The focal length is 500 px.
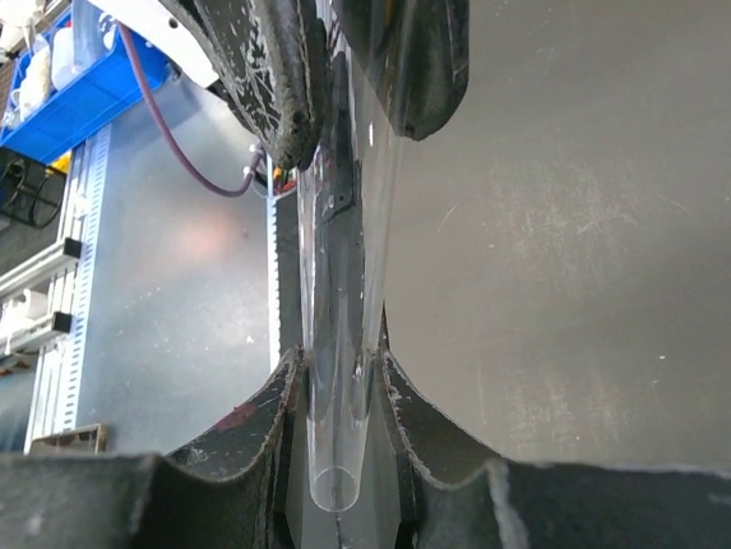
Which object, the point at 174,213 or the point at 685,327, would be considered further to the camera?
the point at 174,213

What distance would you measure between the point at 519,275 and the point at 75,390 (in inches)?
23.52

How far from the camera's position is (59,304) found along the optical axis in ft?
2.460

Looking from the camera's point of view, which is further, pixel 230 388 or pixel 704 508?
pixel 230 388

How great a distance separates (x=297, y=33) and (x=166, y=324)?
0.571 meters

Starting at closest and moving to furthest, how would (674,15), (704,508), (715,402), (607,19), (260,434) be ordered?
(704,508) < (260,434) < (715,402) < (674,15) < (607,19)

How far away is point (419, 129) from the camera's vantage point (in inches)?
3.30

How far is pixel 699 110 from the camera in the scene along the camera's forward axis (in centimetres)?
34.5

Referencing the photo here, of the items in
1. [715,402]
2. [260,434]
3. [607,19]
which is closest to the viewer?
[260,434]

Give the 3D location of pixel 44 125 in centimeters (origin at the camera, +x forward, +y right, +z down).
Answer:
(82.2, -53.6, -24.8)

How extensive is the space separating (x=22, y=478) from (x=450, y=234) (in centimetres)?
40.4

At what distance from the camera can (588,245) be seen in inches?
14.09

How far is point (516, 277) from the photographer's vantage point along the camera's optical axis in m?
0.380

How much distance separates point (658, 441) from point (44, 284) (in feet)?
2.841

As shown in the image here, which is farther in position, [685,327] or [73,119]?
[73,119]

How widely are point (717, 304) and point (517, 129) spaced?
0.652ft

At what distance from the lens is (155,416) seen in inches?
21.63

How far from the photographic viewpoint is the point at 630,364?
0.320 m

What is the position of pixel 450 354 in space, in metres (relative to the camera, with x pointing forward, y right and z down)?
(0.389, 0.066, 0.062)

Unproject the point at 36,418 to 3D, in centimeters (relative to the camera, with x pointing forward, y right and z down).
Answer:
(69.3, -47.2, 20.5)

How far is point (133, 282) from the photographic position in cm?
65.5

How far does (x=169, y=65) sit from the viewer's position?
766mm

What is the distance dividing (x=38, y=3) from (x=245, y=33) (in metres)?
1.355
